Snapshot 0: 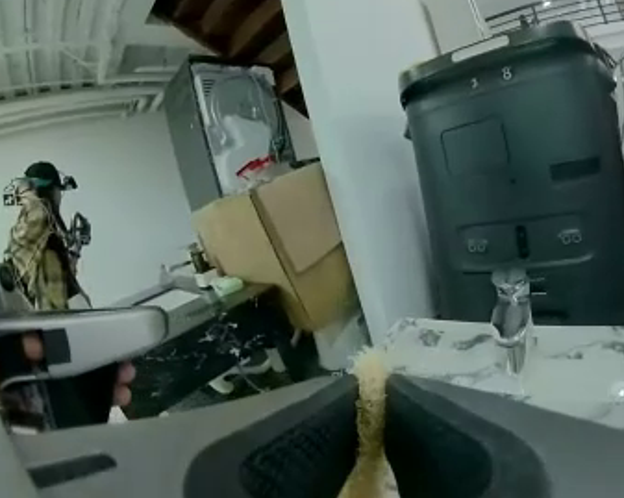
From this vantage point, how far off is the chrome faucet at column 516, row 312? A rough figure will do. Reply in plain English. From the viewpoint of this photo, the chrome faucet at column 516, row 312 is 28 centimeters away.
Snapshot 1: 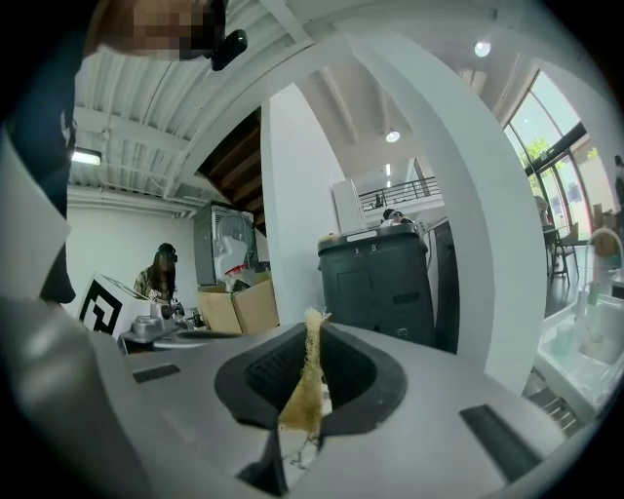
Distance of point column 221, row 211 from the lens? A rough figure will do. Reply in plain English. Point column 221, row 211 sits 137 centimeters from the camera.
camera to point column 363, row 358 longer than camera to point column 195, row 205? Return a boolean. False
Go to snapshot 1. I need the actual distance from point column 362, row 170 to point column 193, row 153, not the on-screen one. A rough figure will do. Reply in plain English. Straight-line distance, point column 362, row 170 to point column 193, row 153: 478 centimeters.
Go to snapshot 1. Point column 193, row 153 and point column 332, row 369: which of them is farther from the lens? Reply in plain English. Of point column 193, row 153 and point column 332, row 369, the more distant from the viewpoint is point column 193, row 153.
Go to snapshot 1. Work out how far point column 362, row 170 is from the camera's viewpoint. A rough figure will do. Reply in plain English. Measured from the camera, point column 362, row 170 is 454 centimeters away.
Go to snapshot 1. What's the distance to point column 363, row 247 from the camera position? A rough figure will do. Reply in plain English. The camera sees point column 363, row 247 at a depth of 65 centimeters.
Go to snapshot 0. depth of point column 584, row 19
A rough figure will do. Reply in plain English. Point column 584, row 19 lies at roughly 231 centimeters from the camera.
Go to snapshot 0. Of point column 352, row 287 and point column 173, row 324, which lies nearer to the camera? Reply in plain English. From the camera's viewpoint, the closer of point column 352, row 287 and point column 173, row 324 is point column 173, row 324.
